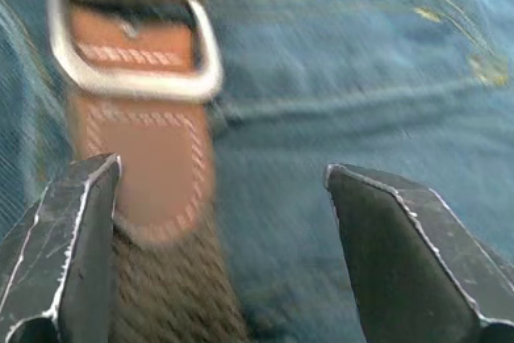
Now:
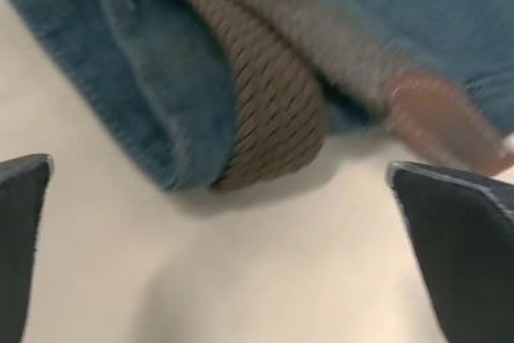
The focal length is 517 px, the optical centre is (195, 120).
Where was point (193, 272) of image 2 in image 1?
out of view
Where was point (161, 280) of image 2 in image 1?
out of view
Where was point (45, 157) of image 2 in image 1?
on the gripper
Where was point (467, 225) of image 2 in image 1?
on the gripper
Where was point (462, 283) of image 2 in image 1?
on the gripper
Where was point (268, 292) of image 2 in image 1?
out of view
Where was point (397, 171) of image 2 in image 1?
on the gripper
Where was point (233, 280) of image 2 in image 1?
out of view
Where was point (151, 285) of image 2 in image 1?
out of view
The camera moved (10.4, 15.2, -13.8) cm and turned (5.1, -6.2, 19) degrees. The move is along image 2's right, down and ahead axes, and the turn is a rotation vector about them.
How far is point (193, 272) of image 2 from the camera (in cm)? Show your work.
Match in image 1: out of view, so can't triangulate
Depth ≈ 15.5 cm
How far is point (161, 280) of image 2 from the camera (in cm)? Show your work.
Match in image 1: out of view, so can't triangulate
Depth ≈ 15.3 cm
